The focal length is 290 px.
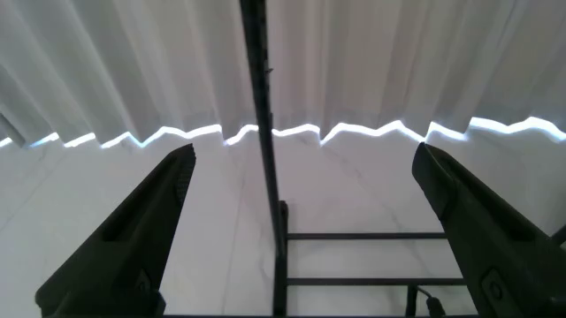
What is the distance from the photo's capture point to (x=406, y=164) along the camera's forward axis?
1125 millimetres

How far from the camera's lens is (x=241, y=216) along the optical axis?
3.274 ft

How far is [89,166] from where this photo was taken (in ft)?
3.931

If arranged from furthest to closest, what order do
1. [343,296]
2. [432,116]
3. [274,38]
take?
1. [432,116]
2. [274,38]
3. [343,296]

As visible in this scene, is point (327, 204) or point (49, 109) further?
point (49, 109)

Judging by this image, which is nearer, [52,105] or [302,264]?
[302,264]

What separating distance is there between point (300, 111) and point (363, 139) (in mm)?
303

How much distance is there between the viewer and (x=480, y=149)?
1184 millimetres

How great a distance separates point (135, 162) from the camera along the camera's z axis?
1.203m

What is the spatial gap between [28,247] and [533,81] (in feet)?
6.291

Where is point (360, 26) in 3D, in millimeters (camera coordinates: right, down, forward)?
(285, -465, 1001)

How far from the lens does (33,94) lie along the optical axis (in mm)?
1151

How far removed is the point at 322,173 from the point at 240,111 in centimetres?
44.8

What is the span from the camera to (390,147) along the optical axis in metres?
1.219

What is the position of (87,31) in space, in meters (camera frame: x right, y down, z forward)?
(-0.651, -0.439, 0.977)

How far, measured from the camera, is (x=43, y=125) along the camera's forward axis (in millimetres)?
1273

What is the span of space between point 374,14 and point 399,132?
530 millimetres

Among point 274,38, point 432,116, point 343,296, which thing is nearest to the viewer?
point 343,296

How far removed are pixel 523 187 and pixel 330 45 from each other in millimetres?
870

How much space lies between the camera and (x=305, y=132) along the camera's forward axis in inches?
51.38

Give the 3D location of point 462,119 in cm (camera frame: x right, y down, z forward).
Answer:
(77.7, -16.9, 120.4)

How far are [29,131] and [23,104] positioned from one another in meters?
0.139

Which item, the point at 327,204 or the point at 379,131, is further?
the point at 379,131
